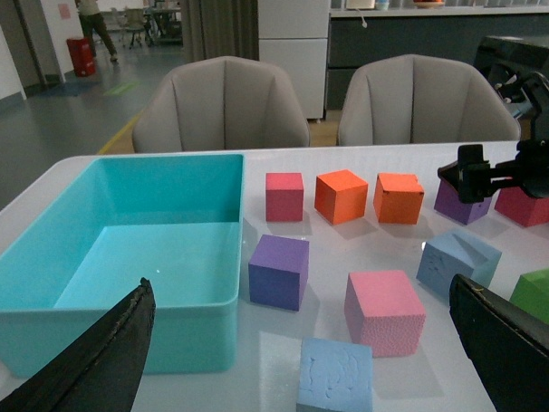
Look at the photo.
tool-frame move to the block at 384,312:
Right by 4.3 inches, down by 7.4 inches and forward by 6.4 inches
